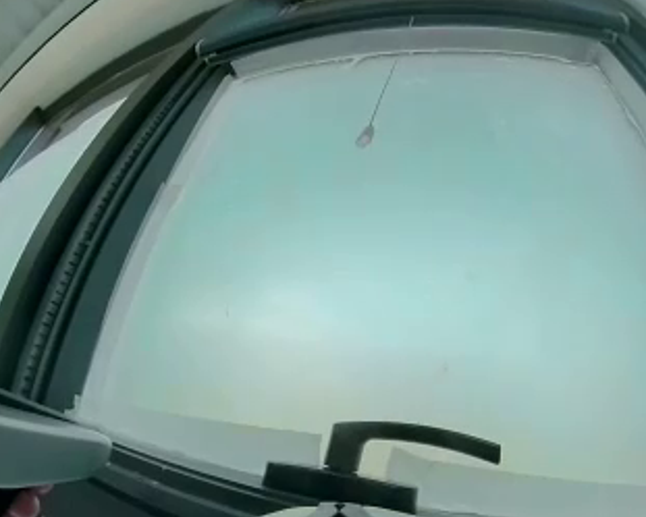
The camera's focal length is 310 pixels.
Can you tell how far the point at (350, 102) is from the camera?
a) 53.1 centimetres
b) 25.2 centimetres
a
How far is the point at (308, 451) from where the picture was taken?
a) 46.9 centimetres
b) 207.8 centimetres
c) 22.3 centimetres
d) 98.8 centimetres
c
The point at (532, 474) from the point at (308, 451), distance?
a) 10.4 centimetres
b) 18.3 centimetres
b
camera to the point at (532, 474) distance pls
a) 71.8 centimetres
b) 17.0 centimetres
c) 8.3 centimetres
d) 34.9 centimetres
b
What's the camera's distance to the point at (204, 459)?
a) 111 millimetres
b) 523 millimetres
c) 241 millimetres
c
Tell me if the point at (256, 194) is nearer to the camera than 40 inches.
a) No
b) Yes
b
